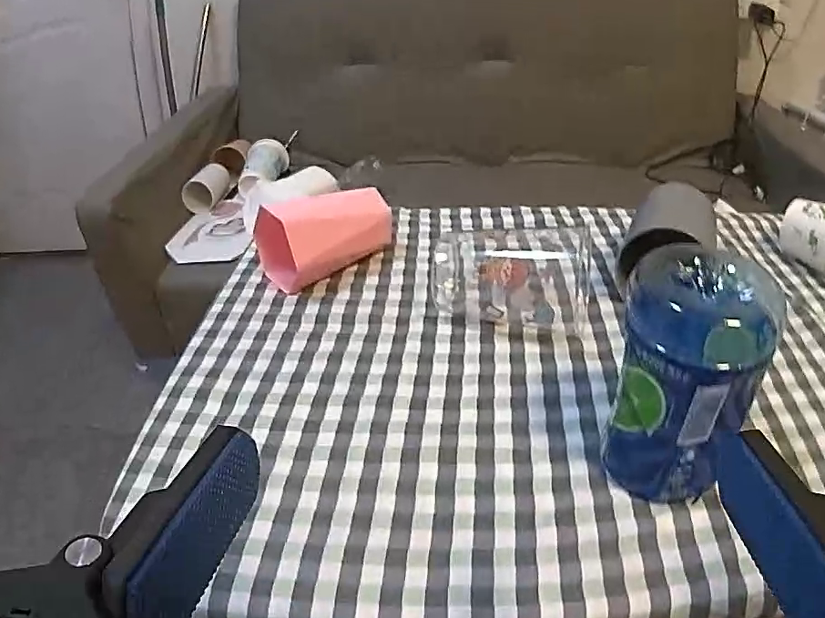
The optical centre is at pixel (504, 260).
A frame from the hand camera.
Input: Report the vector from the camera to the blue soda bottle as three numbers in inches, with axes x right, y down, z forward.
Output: (3.3, 0.6, 8.1)
